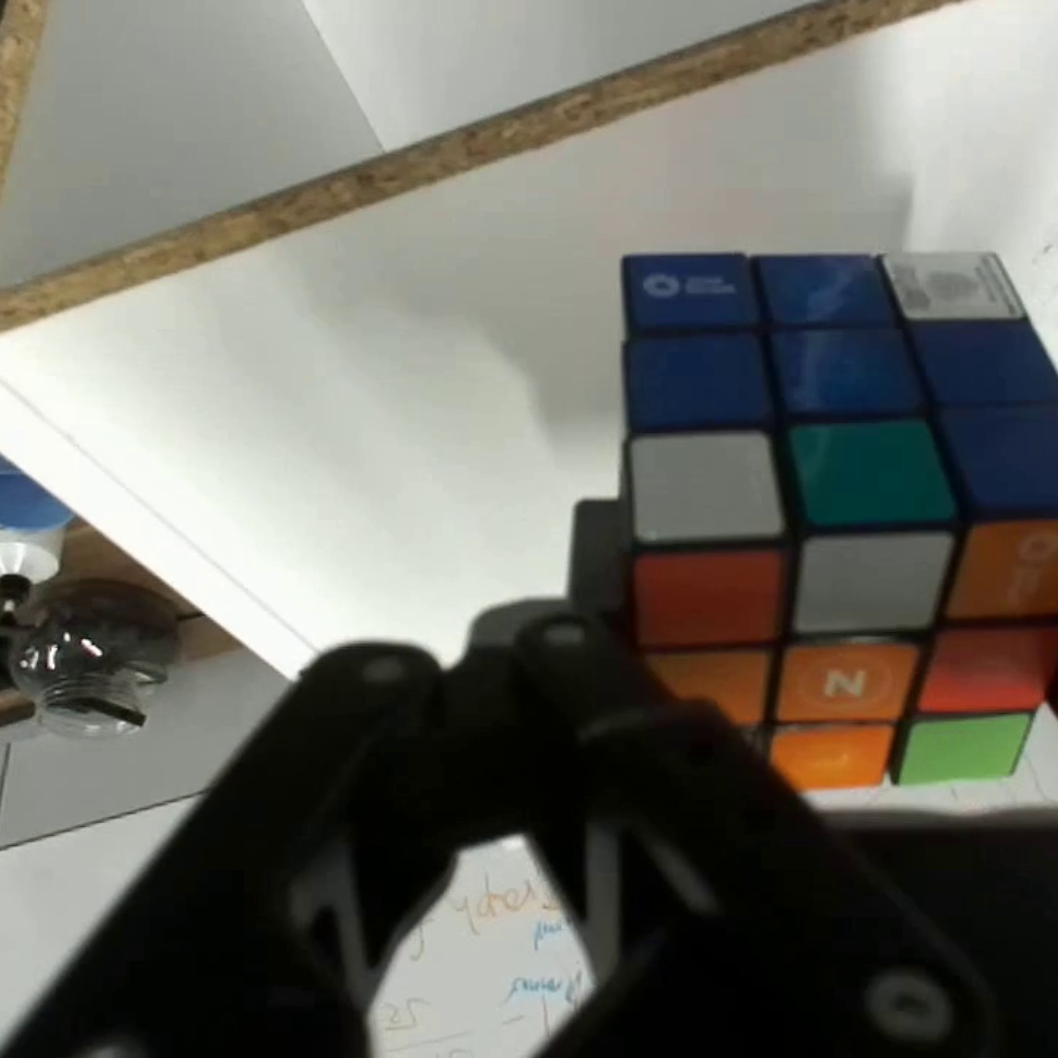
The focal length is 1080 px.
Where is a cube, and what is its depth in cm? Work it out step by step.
Location: (1038, 494)
Edges: (1030, 408), (1035, 615)
Size in pixels = sqrt((1035 - 1030)^2 + (615 - 408)^2) = 207 px
Physical size: about 2.7 cm
Distance = focal length * physical size / size in pixels = 1080 * 2.7 / 207 = 14.1 cm
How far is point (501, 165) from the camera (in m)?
0.192
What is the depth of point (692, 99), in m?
0.189
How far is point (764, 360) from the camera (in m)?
0.151
